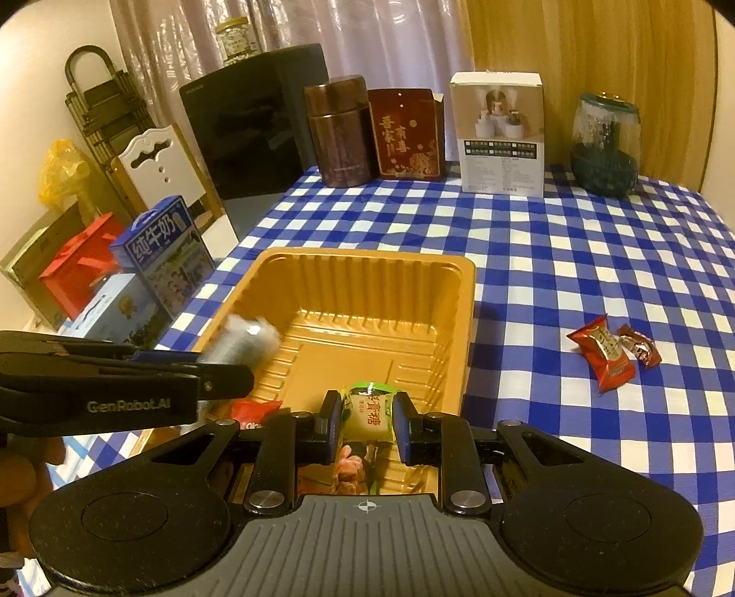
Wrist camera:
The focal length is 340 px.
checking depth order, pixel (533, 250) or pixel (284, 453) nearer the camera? Pixel (284, 453).
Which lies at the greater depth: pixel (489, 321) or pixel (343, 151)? Pixel (343, 151).
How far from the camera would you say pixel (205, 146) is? 79.7 centimeters.
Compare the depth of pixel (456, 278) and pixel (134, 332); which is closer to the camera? Pixel (456, 278).
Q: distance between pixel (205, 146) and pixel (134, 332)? 53.4 centimeters.
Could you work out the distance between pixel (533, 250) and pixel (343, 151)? 35.2 centimeters.
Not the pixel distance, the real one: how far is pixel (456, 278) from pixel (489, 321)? 6.4 centimeters.
